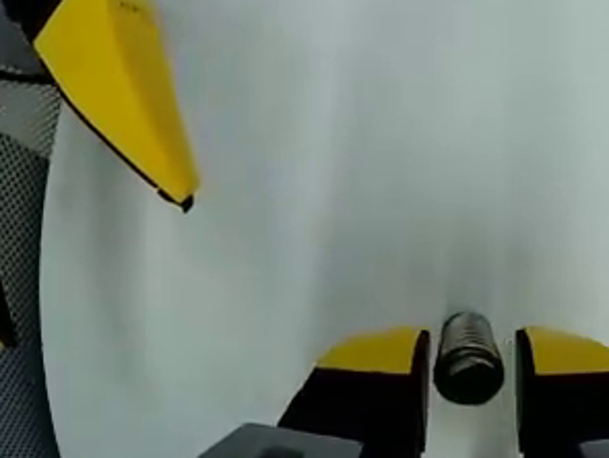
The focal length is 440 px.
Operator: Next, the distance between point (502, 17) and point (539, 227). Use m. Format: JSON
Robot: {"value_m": 0.083}
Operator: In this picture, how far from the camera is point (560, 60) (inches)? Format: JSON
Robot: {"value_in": 5.2}
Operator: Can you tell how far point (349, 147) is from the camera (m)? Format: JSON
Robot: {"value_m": 0.156}
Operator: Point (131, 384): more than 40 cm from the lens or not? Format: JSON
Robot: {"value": false}
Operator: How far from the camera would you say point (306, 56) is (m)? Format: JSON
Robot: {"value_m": 0.165}
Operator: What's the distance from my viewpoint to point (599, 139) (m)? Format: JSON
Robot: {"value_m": 0.126}
